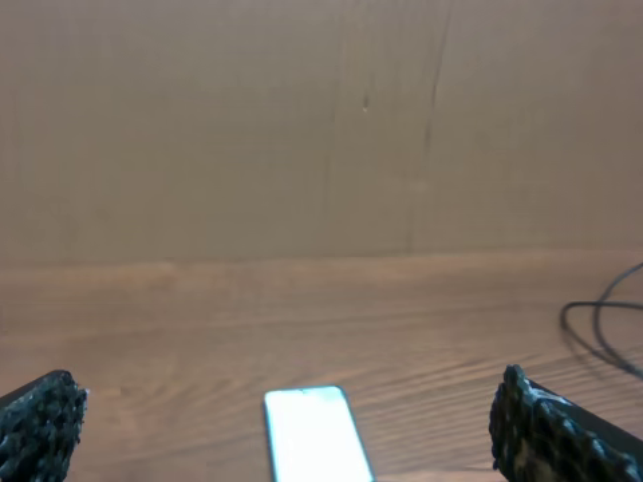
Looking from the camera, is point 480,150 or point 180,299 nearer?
point 180,299

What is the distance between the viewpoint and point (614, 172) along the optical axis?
29.13 inches

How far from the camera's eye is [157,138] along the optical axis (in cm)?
56.1

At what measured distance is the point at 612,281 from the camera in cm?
67.0

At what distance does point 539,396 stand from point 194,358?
0.417m

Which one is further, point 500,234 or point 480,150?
point 500,234

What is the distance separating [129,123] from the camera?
21.48 inches

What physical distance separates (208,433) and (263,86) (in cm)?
41.7

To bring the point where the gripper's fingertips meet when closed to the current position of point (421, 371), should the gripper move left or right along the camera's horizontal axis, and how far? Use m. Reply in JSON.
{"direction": "right", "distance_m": 0.111}

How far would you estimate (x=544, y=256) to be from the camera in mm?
735

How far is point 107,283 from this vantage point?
56.7 cm

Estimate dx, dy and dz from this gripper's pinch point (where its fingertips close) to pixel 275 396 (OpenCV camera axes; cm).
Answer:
(-3.6, 11.1, 30.7)

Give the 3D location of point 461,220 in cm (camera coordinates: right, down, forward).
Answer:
(22.3, -3.3, 71.6)

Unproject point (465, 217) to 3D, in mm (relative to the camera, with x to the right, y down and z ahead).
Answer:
(229, -37, 714)

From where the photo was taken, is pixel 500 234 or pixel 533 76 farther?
pixel 500 234

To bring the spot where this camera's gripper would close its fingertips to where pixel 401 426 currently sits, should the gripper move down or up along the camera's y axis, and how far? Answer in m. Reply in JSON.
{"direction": "down", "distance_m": 0.132}

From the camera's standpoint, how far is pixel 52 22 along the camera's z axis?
482 mm

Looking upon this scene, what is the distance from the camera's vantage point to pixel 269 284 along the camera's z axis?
59.4cm

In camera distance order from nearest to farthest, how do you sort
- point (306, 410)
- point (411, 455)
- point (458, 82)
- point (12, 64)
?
1. point (411, 455)
2. point (306, 410)
3. point (12, 64)
4. point (458, 82)

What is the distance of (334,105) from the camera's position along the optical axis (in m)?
0.595

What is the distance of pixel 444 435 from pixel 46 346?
0.412 m

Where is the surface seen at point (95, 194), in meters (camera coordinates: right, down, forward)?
(-0.308, -0.063, 0.572)

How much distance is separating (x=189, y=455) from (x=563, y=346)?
1.405 ft

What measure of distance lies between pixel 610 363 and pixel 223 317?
440mm

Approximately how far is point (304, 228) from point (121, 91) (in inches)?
12.21

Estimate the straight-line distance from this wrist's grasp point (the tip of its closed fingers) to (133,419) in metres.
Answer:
0.344

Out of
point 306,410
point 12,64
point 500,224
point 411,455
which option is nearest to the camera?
point 411,455
